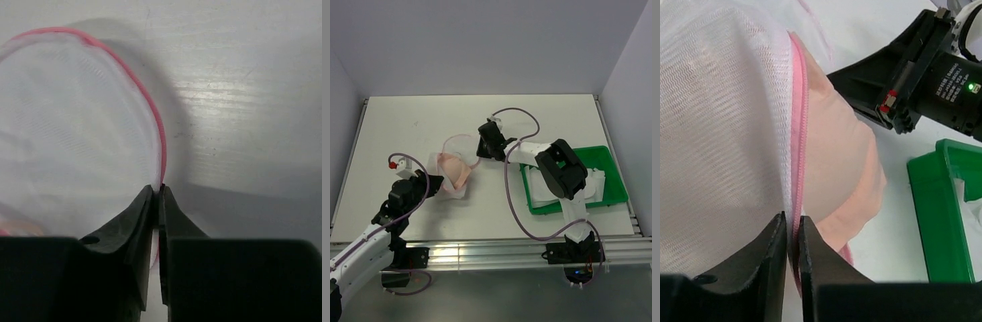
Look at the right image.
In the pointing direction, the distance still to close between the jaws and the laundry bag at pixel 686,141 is 2.4 centimetres.
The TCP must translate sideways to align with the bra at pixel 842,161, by 2.7 centimetres to the right.
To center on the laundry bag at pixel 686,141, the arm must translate left.
